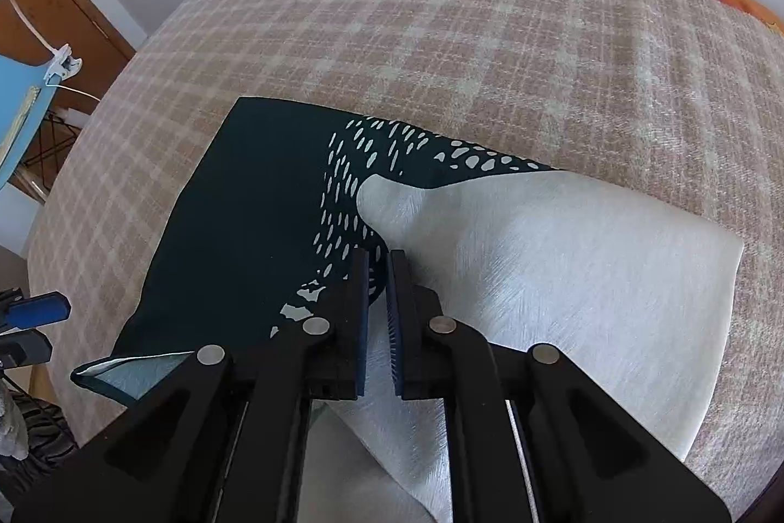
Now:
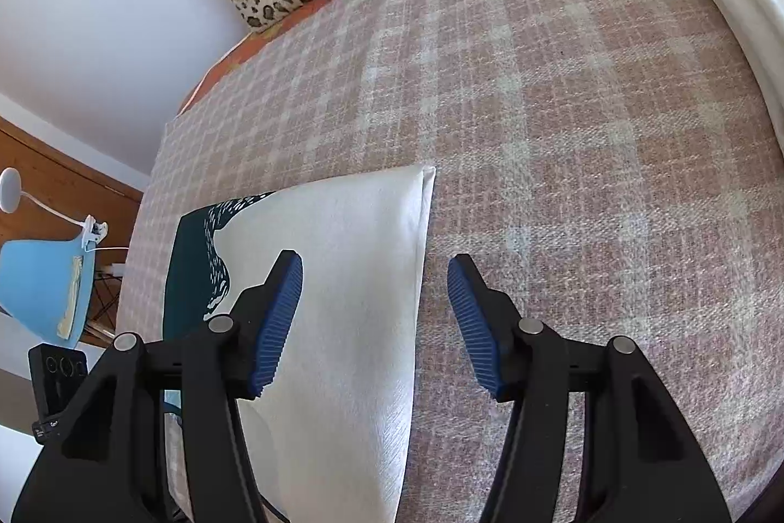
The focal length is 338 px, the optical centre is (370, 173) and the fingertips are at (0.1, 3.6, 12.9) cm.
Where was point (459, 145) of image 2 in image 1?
[734, 221]
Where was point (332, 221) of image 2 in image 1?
[662, 262]
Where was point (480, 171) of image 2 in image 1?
[746, 257]
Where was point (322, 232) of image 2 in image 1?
[647, 273]
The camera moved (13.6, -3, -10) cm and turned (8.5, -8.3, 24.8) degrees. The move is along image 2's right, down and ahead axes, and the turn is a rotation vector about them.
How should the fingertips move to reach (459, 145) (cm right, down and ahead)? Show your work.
In image 1: (734, 221)
Lens distortion: too large to triangulate
Depth ≈ 16.1 cm
Right of the camera = (x - centre x) · depth / focal length = (459 - 370) · 16.1 / 338 = 4.2 cm
Down from the camera = (y - centre y) · depth / focal length = (145 - 173) · 16.1 / 338 = -1.3 cm
Offset = (right, down, depth) - fingertips = (4.2, -1.3, 16.1) - (0.1, 3.6, 12.9) = (4.1, -4.9, 3.2) cm
Between the fingers? no
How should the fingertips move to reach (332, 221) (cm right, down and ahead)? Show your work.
In image 1: (662, 262)
Lens distortion: too large to triangulate
Depth ≈ 16.1 cm
Right of the camera = (x - centre x) · depth / focal length = (332 - 370) · 16.1 / 338 = -1.8 cm
Down from the camera = (y - centre y) · depth / focal length = (221 - 173) · 16.1 / 338 = 2.3 cm
Offset = (right, down, depth) - fingertips = (-1.8, 2.3, 16.1) - (0.1, 3.6, 12.9) = (-1.9, -1.3, 3.2) cm
Between the fingers? no
